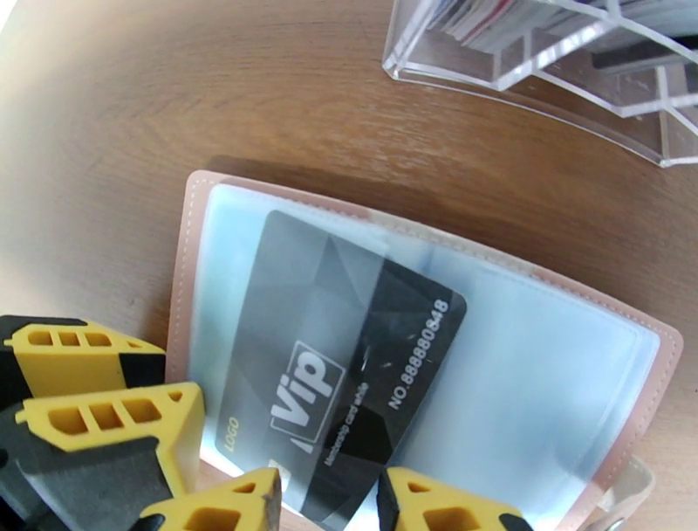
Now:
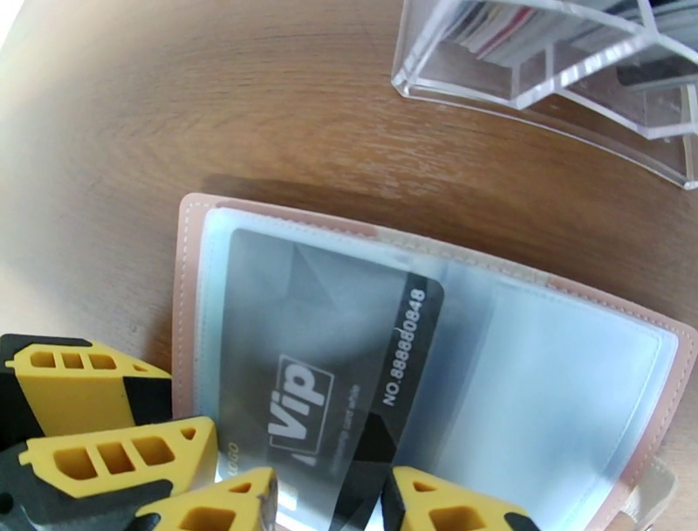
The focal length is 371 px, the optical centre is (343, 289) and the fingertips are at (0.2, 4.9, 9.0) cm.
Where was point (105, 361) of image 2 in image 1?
[100, 339]
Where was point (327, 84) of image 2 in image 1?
[322, 67]
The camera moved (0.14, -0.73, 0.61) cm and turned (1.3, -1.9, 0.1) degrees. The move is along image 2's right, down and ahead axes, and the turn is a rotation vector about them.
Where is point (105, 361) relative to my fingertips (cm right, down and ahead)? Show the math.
Match in image 1: (100, 339)
Lens distortion: too large to triangulate
Depth ≈ 10.6 cm
Right of the camera ≈ -8.3 cm
Down from the camera ≈ 2.5 cm
Offset = (right, down, depth) − fingertips = (-8.3, 2.5, 10.6) − (0.2, 4.9, 9.0) = (-8.5, -2.4, 1.6) cm
Between the fingers? no
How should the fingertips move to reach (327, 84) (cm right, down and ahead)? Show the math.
Match in image 1: (322, 67)
Lens distortion: small
With the camera's turn undone = (322, 67) rotated by (-1.3, 1.9, -0.1) degrees = (334, 79)
Shift in x = 334 − 327 = 7 px, too small to triangulate
Depth ≈ 9.4 cm
Right of the camera ≈ -0.4 cm
Down from the camera ≈ -5.9 cm
Offset = (right, down, depth) − fingertips = (-0.4, -5.9, 9.4) − (0.2, 4.9, 9.0) = (-0.6, -10.8, 0.4) cm
Between the fingers? no
